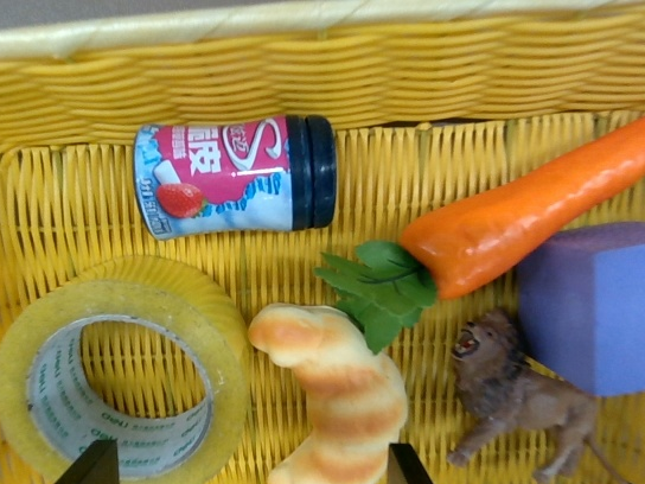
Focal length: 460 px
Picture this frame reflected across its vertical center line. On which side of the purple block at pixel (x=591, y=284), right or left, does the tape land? right
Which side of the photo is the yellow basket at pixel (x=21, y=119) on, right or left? left
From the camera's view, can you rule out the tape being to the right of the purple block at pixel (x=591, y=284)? yes
